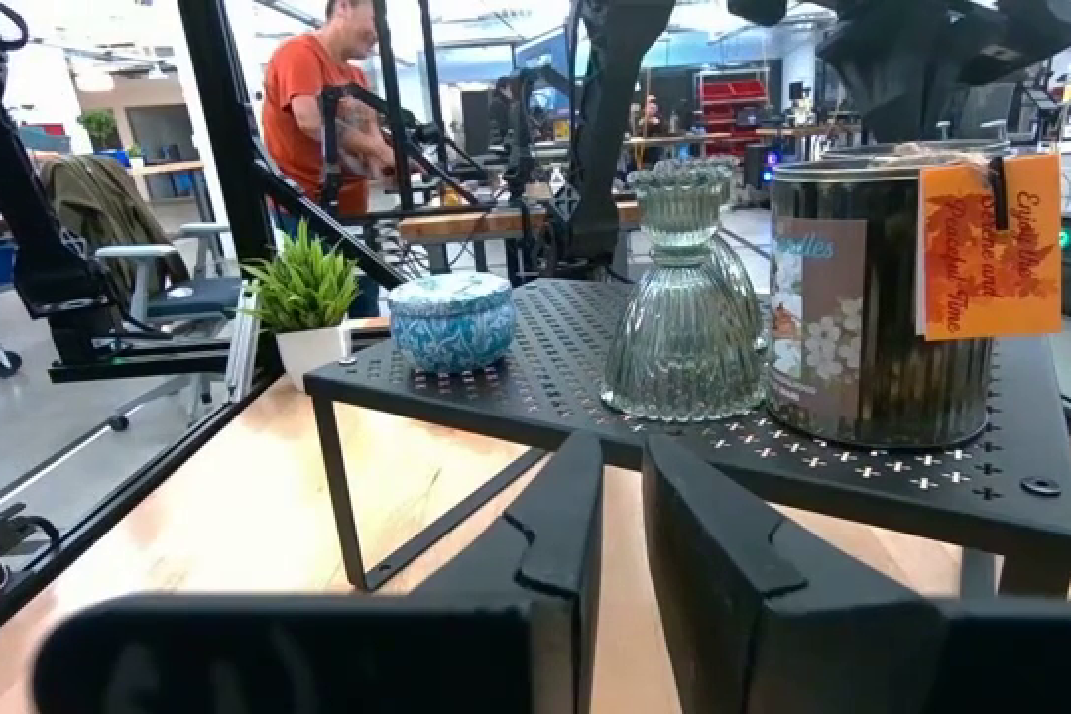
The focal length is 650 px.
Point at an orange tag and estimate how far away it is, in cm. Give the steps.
Position in the image: (984, 250)
Opposite edges: (919, 245), (1060, 245)
Size in the image = 1060 - 919 = 141 px
Real size ~ 3.8 cm
Depth = focal length * real size / size in the image = 650 * 3.8 / 141 = 17.5 cm
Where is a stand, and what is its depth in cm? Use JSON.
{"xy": [730, 429], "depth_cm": 23.5}
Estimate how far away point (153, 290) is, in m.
2.651
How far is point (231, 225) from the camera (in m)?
0.701
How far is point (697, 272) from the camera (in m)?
0.245
